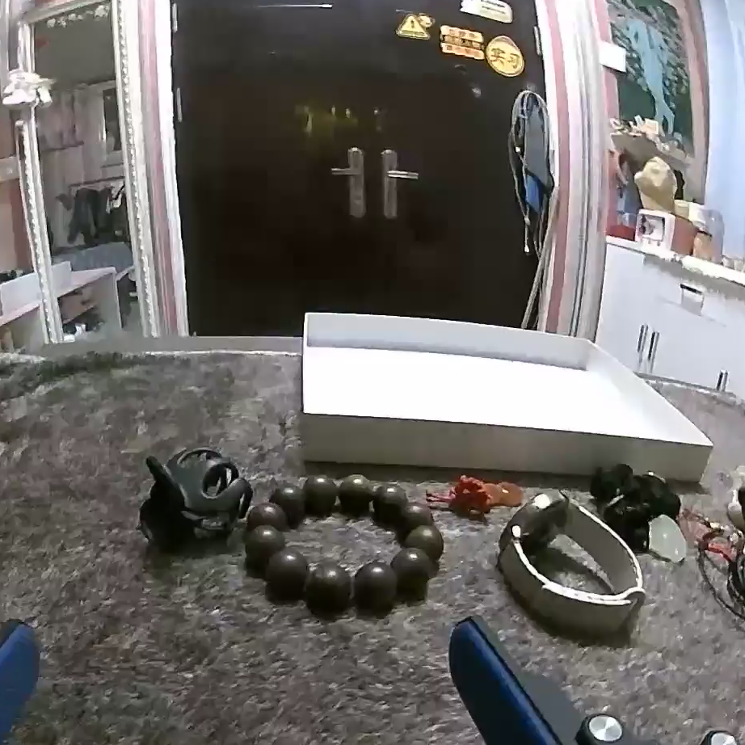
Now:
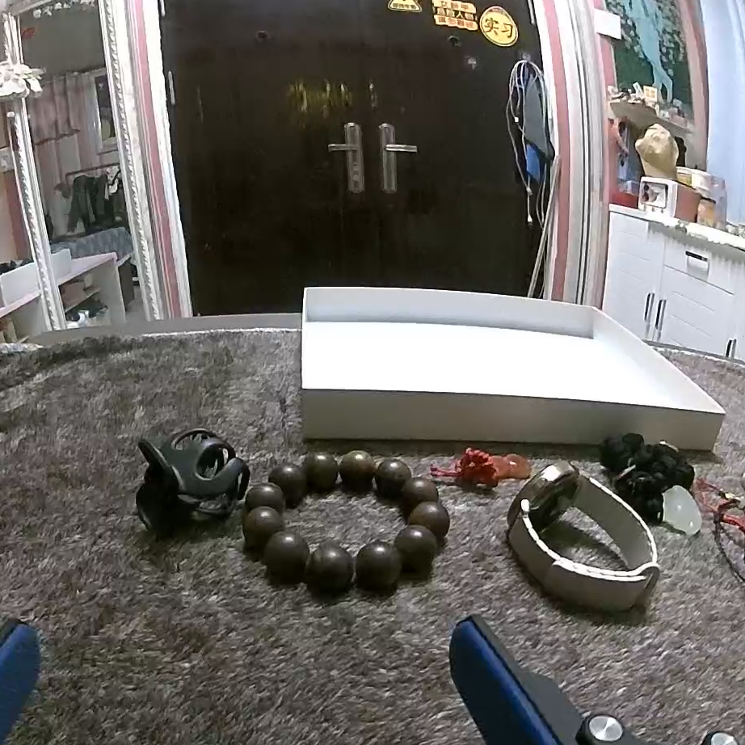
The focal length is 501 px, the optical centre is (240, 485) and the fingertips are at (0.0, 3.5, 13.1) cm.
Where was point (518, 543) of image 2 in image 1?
[509, 567]
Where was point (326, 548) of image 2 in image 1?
[326, 567]
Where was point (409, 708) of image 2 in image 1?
[404, 720]
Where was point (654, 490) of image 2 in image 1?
[641, 518]
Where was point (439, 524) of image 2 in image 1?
[434, 547]
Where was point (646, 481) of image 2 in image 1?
[633, 511]
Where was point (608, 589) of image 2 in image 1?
[594, 612]
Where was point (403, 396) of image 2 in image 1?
[401, 423]
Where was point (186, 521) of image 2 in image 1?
[188, 537]
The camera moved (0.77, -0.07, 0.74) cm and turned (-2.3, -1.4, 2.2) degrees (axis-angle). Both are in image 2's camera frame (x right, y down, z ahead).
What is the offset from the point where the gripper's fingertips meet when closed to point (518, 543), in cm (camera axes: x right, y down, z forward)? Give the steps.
Same point in image 1: (509, 567)
Lens distortion: too large to triangulate
Depth by eye ≈ 19.9 cm
Right of the camera ≈ 12.5 cm
Down from the camera ≈ 2.6 cm
Offset = (right, down, depth) − fingertips = (12.5, 2.6, 19.9) − (0.0, 3.5, 13.1) = (12.5, -0.9, 6.8) cm
Is that point where the fingertips would close? no
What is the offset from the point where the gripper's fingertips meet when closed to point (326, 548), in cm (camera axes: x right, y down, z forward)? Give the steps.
Same point in image 1: (326, 567)
Lens distortion: small
With the camera's turn undone = (326, 567) rotated by (2.3, 1.4, -2.2) degrees = (341, 543)
Disparity in x = 341 − 326 = 15 px
Pixels from centre = 341 − 240 = 101 px
Depth = (focal length × move right − pixels from centre × move ahead) ÷ disparity = (501 × 0.77 − 101 × 0.74) ÷ 15 = (385.77 − 74.74) ÷ 15 = 311.03 ÷ 15 = 20.7 cm
Right of the camera = (x − centre x) × depth ÷ focal length = (326 − 240) × 20.7 ÷ 501 = 3.6 cm
Down from the camera = (y − centre y) × depth ÷ focal length = (548 − 485) × 20.7 ÷ 501 = 2.6 cm
Offset = (right, down, depth) − fingertips = (3.6, 2.6, 20.7) − (0.0, 3.5, 13.1) = (3.6, -0.9, 7.6) cm
Is that point where the fingertips would close? no
